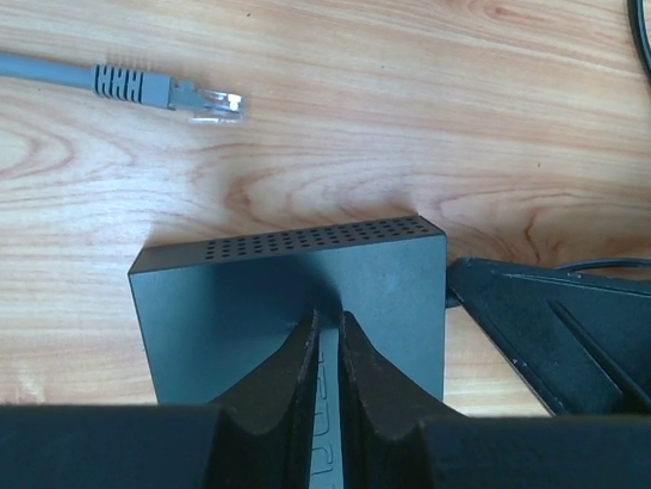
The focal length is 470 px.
At what distance from the camera does pixel (510, 138) appear, in cm?
17.1 cm.

Taking depth into account, what's the distance between pixel (562, 156) and pixel (299, 69), in cm?
10.5 cm.

Based on this photo, what's the distance between pixel (252, 91) and pixel (510, 138), in cm?
9.5 cm.

distance camera pixel (299, 69)
Report lengths in cm.
15.1 cm.

What depth does the camera see pixel (423, 136) at, in cm?
16.5 cm.

Pixel (252, 91) is how far from the camera, in cm?
15.0 cm.

From the camera, how far is pixel (560, 325), in cm?
15.4 cm.

